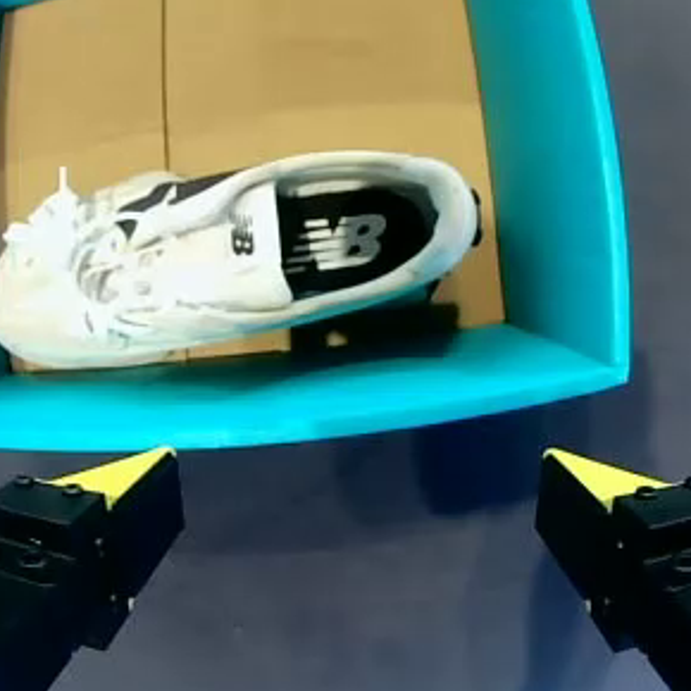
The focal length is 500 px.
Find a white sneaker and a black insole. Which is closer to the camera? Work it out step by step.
White sneaker: at (134, 272), depth ≈ 21.8 cm
Black insole: at (346, 239), depth ≈ 26.7 cm
Depths: 21.8 < 26.7
Answer: white sneaker
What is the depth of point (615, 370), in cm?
19.1
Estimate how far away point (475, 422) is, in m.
0.33
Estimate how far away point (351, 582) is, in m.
0.33
